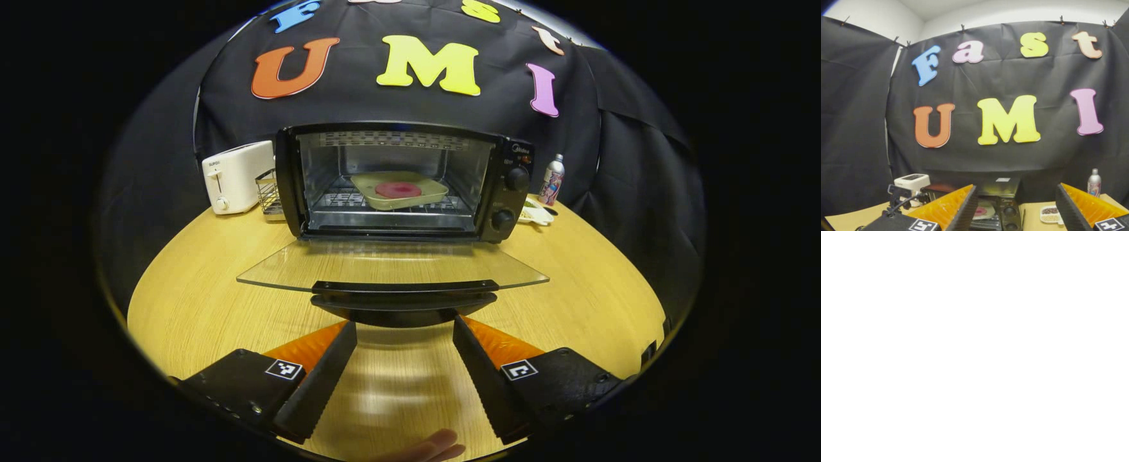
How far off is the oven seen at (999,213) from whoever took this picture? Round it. I'd estimate 38cm.
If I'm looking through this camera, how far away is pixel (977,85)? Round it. It's roughly 100cm from the lens.
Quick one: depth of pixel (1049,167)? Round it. It's 74cm away.
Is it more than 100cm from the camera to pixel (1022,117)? No
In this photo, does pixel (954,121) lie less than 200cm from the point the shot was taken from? Yes
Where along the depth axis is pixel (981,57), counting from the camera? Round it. The camera is 104cm from pixel (981,57).
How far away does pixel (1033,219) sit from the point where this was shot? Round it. Looks like 46cm.
